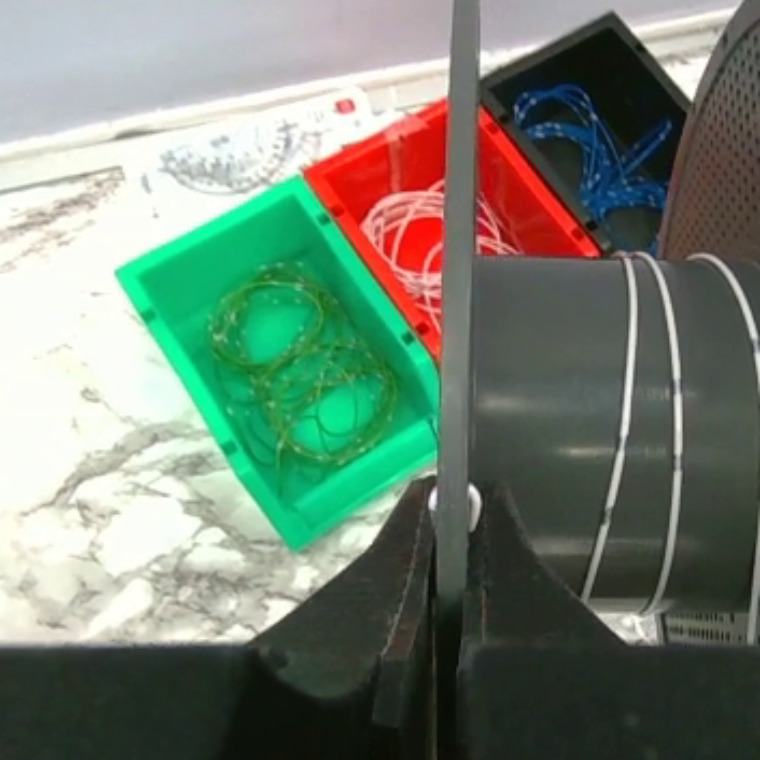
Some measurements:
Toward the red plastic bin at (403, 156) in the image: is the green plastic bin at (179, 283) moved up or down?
up

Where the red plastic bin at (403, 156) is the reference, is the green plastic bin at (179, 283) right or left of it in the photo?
left

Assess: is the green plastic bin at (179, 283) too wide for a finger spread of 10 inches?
nope

